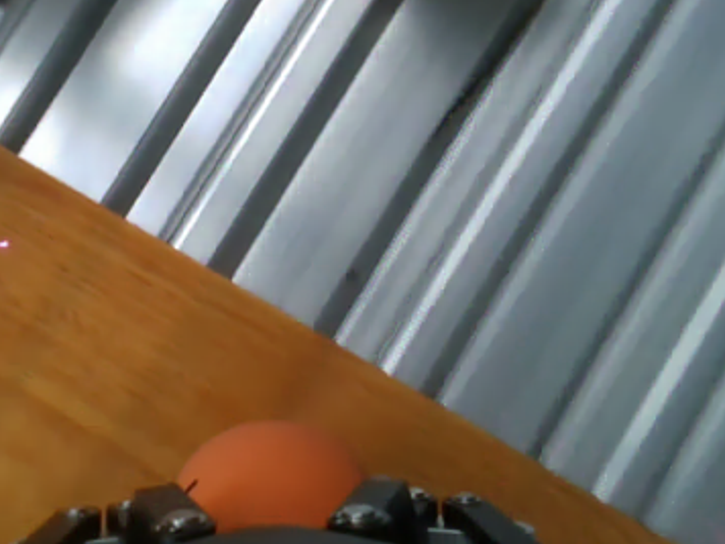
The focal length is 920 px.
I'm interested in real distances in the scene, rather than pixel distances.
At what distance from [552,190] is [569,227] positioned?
0.52 inches

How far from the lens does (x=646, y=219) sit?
0.313 metres

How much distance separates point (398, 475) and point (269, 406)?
0.154 feet

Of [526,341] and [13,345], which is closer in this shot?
[13,345]

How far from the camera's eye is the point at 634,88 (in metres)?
0.313

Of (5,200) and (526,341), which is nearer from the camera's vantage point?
(5,200)

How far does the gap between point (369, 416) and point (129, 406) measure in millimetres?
77

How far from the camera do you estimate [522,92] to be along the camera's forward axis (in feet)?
1.012

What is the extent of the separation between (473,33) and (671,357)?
125 mm

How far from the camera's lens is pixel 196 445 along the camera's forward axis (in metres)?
0.293

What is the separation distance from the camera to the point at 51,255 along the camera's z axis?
0.945ft

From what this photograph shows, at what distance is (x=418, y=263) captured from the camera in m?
0.304

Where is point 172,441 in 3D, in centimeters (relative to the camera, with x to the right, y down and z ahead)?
(-6.1, 5.4, 29.2)

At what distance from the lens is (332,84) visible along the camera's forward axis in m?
0.301

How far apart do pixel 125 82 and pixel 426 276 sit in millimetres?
117

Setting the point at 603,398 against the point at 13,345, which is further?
the point at 603,398

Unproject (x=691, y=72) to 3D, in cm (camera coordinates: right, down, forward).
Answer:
(10.9, -6.7, 31.5)

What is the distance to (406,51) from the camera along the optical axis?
30.4cm

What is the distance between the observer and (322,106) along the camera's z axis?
301 mm

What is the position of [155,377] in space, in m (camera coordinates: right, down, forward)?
(-0.066, 0.034, 0.292)

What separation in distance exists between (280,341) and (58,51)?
0.389 ft
